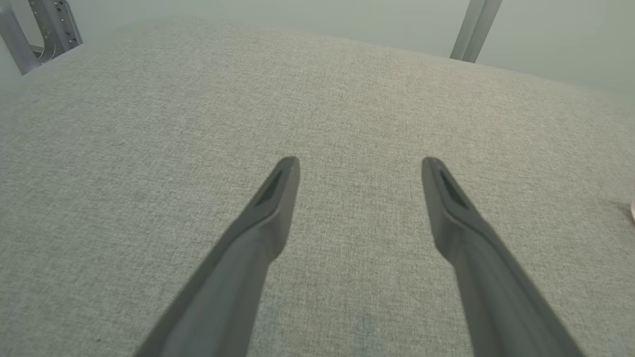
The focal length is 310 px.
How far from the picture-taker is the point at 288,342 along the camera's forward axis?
0.507ft

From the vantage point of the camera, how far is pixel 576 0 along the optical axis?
0.554m

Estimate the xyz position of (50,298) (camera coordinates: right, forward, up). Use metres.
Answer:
(-0.130, 0.162, -0.058)

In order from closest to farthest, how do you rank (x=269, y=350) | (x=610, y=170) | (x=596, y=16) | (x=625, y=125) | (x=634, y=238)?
(x=269, y=350)
(x=634, y=238)
(x=610, y=170)
(x=625, y=125)
(x=596, y=16)

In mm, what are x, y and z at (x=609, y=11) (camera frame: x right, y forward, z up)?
(634, 551, 362)

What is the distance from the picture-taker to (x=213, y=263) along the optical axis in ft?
0.235

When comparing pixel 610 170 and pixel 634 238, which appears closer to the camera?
pixel 634 238

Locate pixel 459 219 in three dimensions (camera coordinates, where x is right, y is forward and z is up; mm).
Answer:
(36, 76, -10)

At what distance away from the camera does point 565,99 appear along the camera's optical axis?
33.8cm

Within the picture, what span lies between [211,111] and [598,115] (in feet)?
1.380

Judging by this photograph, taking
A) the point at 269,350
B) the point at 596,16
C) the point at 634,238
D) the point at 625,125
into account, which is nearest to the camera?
the point at 269,350

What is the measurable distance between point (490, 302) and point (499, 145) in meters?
0.234

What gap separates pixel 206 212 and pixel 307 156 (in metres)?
0.077

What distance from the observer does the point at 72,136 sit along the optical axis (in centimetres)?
23.3

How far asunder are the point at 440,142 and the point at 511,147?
0.219ft

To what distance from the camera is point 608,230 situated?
0.651 ft

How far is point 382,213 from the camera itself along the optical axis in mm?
199

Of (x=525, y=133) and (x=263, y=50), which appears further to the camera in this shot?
(x=263, y=50)

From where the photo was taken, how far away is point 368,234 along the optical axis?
0.189 metres

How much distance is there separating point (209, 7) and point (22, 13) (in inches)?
17.55

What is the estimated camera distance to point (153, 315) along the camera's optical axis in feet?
0.523

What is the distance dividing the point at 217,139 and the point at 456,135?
0.198m

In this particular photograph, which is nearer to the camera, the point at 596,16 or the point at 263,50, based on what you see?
the point at 263,50
